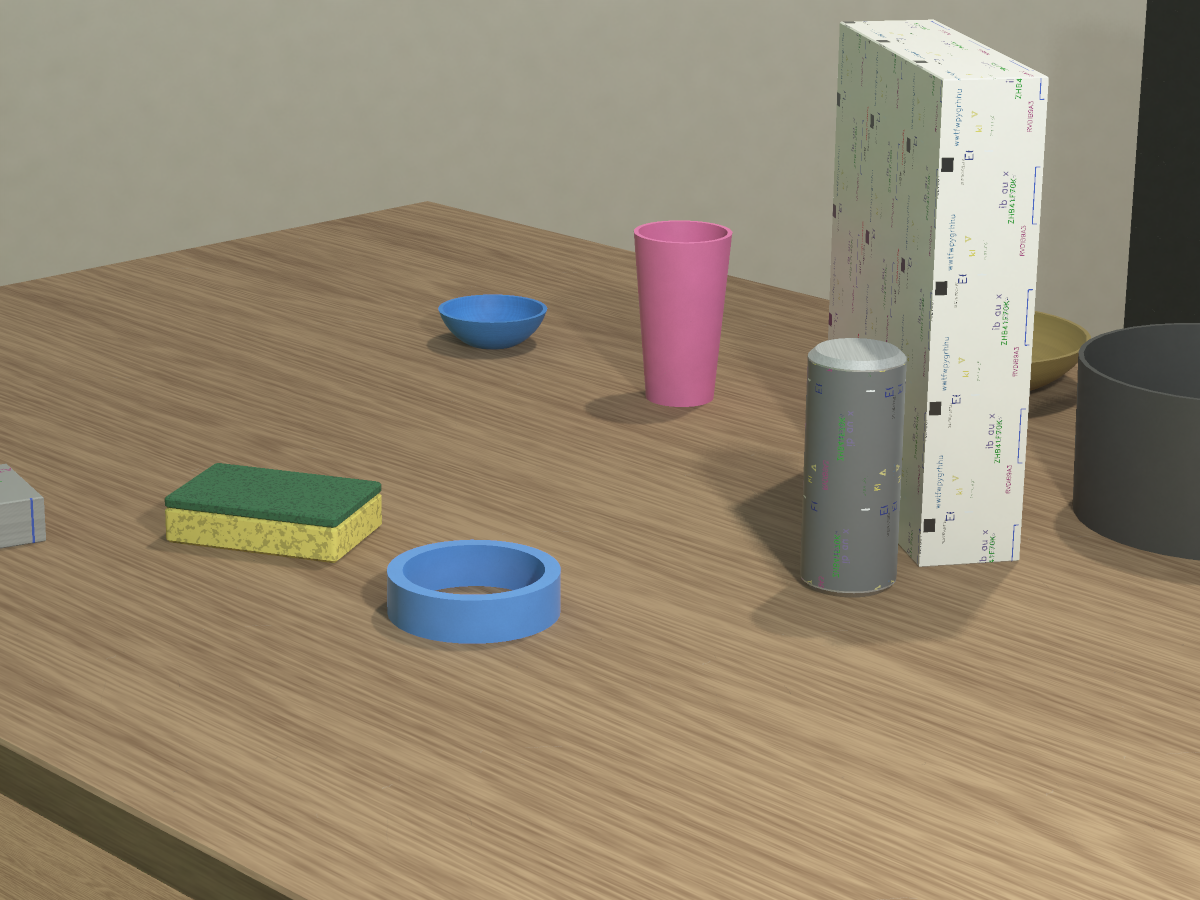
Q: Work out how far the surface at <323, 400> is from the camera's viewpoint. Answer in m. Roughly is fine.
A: approximately 1.8 m
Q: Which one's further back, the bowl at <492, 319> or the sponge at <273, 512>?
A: the bowl
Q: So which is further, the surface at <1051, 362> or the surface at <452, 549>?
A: the surface at <1051, 362>
